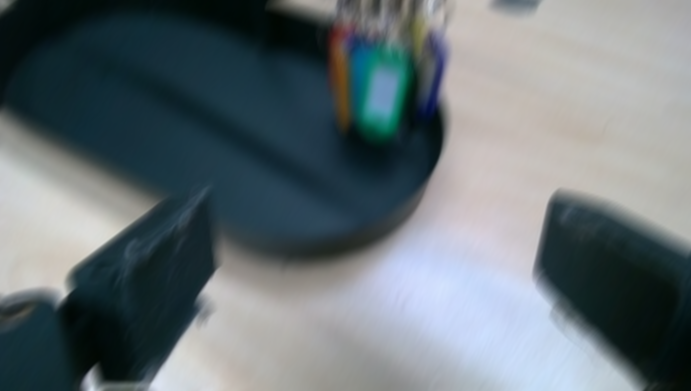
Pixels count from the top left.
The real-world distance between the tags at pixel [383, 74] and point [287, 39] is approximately 4 in.
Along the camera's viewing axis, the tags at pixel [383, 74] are 7 in out.
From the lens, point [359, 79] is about 7 in away.
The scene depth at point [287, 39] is 10 in.
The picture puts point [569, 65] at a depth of 10 in.
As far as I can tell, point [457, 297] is 7 in from the camera.
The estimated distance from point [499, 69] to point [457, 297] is 7 in.
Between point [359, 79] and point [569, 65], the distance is 7 in.
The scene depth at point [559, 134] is 9 in.
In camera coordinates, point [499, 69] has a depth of 10 in.
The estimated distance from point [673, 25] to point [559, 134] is 7 in.
